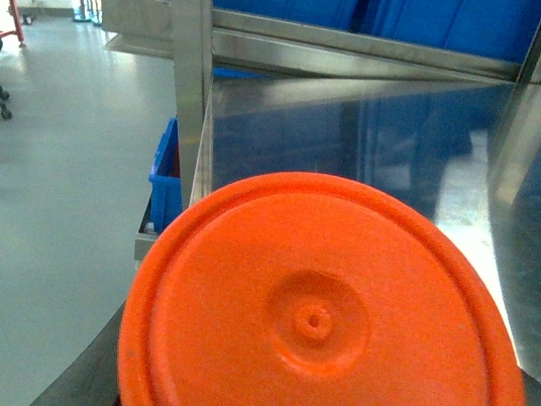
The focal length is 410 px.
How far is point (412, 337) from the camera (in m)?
0.065
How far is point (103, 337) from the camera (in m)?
0.074
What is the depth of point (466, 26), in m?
0.751
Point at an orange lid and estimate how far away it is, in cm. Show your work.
Location: (300, 289)
Edge pixels: (131, 289), (485, 289)
Apparent size = 485 - 131 = 354 px
Actual size ~ 5.8 cm
Depth = focal length * actual size / apparent size = 410 * 5.8 / 354 = 6.7 cm
